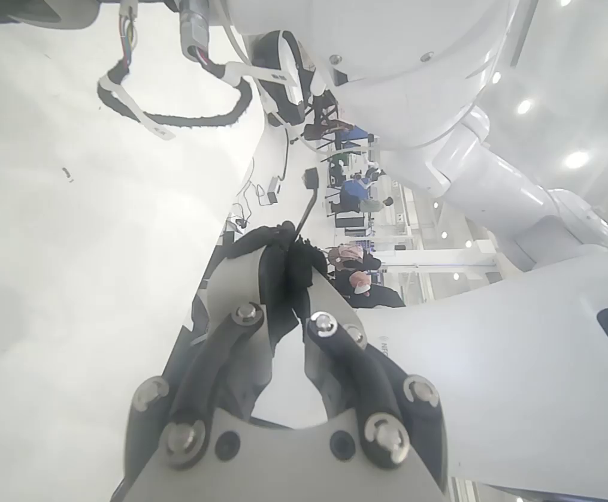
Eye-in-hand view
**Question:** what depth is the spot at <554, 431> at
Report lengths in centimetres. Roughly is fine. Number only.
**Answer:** 27

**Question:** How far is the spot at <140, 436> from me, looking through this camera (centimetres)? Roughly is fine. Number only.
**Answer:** 6

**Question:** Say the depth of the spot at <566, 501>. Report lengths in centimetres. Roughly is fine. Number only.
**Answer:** 26

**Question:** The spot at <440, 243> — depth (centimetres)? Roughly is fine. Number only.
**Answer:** 559

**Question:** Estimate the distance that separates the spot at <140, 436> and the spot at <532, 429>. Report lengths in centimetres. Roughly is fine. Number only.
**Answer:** 36

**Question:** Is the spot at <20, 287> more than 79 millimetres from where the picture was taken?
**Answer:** yes

